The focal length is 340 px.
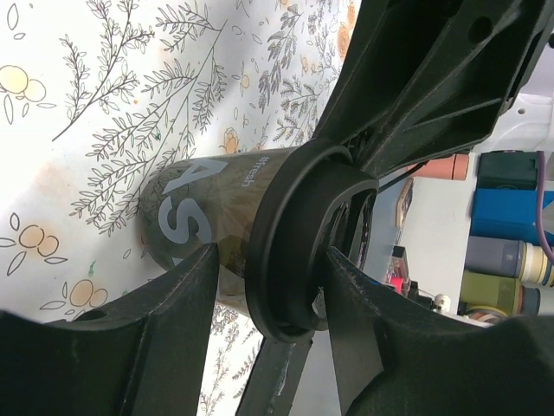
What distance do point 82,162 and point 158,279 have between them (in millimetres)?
85

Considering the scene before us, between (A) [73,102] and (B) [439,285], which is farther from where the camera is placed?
(B) [439,285]

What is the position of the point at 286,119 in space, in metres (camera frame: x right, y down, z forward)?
(0.014, -0.082, 0.304)

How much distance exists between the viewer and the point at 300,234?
12.1cm

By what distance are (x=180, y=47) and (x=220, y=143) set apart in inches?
2.53

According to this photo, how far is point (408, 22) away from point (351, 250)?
0.110 metres

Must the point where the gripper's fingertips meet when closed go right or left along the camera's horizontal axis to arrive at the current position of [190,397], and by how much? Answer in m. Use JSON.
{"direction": "left", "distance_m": 0.022}

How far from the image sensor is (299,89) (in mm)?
318

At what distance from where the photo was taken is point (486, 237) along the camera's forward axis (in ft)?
7.836

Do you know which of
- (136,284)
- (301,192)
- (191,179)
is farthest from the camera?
(136,284)

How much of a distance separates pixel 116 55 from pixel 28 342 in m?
0.157

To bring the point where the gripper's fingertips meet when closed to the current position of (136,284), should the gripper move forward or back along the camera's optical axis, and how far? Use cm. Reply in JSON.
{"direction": "forward", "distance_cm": 3.7}

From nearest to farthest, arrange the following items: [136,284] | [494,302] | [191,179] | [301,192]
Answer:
[301,192]
[191,179]
[136,284]
[494,302]

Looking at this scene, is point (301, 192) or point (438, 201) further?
point (438, 201)

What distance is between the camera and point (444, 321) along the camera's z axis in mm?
69

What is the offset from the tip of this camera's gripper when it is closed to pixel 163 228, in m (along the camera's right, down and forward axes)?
(-0.051, -0.010, 0.017)

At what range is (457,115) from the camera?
0.177m

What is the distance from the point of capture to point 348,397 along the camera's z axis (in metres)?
0.088

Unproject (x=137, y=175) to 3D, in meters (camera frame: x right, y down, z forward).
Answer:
(-0.070, -0.019, 0.178)

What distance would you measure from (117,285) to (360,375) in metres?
0.141

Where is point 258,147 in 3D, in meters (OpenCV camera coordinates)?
(-0.010, -0.051, 0.272)

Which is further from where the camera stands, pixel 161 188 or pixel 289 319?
pixel 161 188

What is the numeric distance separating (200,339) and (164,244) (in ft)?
0.233

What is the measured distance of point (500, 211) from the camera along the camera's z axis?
2.302 m

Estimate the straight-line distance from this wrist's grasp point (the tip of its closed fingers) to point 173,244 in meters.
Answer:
0.047

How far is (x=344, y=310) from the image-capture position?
0.095m

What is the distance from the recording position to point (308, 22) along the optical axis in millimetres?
315
